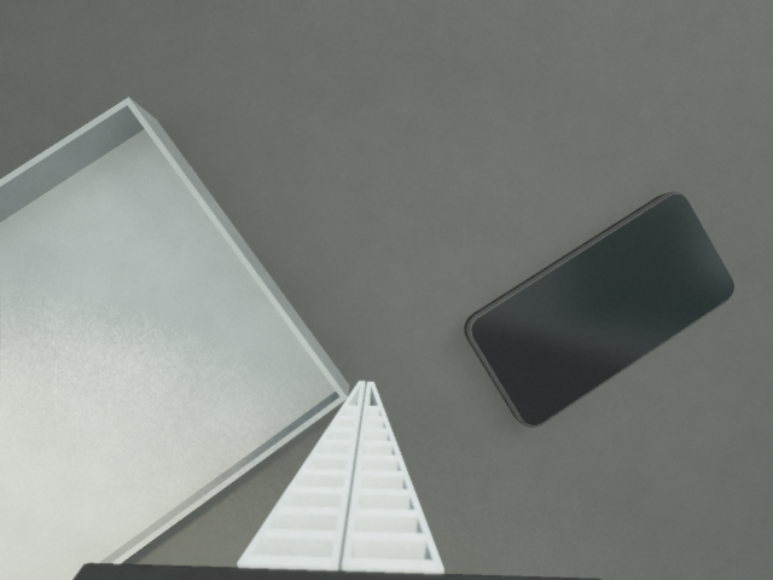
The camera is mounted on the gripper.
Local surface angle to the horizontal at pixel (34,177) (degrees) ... 90 deg
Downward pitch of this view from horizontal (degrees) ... 86 deg
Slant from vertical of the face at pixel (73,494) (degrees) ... 90 deg
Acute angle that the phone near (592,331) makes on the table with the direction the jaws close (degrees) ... 33 deg
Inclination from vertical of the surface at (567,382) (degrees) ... 90 deg
